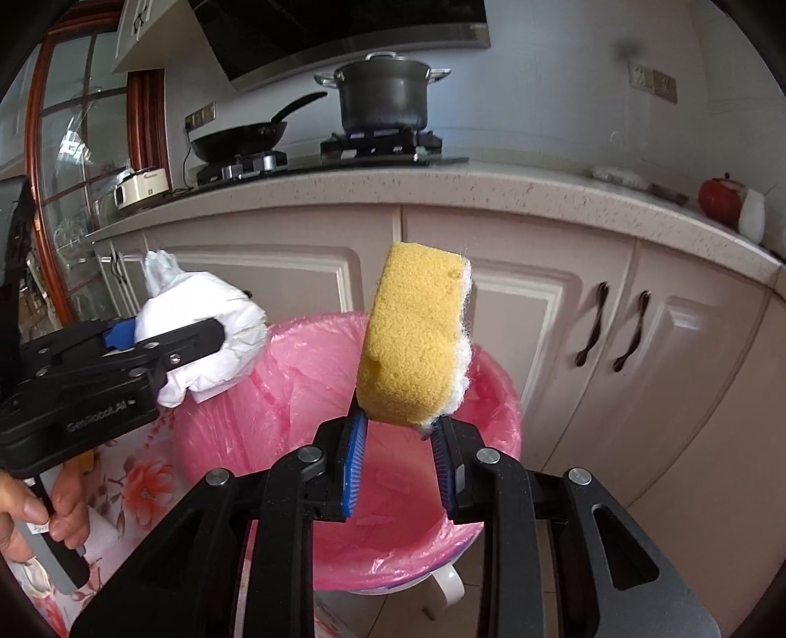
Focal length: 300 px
In OpenGL-style texture coordinates with v = 0 at the bottom of the image, which has the smaller v, the yellow sponge or the black wok?
The yellow sponge.
If paper is unrolled rightward across the image from beyond both, which of the black wok or the yellow sponge vanishes under it first?
The black wok.
With one ping from a sonar on the camera, would it pick up the echo off the yellow sponge before the one off the black wok?
Yes.
If objects in the photo were listed from top to bottom, which of the black wok or the yellow sponge would come later?
The yellow sponge.
From the camera's spot, on which side of the black wok should I tell someone to look for the yellow sponge, left or right?
Right.
If a lamp at the camera lit two equally pale objects, which would get less light, the yellow sponge or the black wok?
The black wok.
